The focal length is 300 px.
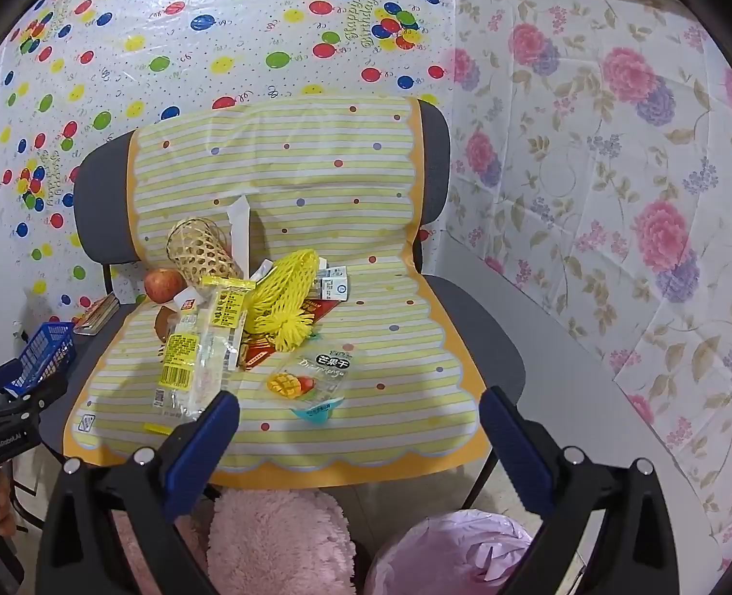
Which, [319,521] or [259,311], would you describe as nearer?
[319,521]

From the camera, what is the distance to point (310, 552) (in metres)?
0.209

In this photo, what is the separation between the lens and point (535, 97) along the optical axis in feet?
1.450

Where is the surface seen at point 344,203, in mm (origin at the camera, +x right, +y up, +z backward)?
(-38, 171, -526)

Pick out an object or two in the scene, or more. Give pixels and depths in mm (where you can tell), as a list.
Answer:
- milk carton (332, 285): 480 mm
- dried mango packet (311, 377): 338 mm
- yellow foam fruit net (282, 300)
- yellow label (192, 360): 295 mm
- pink-lined trash bin (456, 561)

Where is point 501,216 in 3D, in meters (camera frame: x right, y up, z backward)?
(0.327, 0.199, -0.654)

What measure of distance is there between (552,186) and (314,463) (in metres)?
0.623

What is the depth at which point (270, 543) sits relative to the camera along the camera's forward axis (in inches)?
7.91

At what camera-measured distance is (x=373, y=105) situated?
18.84 inches

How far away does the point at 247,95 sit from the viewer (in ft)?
1.697

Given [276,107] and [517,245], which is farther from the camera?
[517,245]

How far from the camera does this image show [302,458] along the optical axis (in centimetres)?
27.1

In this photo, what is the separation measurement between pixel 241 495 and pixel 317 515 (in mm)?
84

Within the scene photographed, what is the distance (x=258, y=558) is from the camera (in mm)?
183

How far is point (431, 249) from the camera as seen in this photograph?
3.074 feet

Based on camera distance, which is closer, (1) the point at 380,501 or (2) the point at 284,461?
(2) the point at 284,461

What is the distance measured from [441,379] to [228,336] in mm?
262

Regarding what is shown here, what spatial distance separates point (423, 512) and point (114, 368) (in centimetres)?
72.1
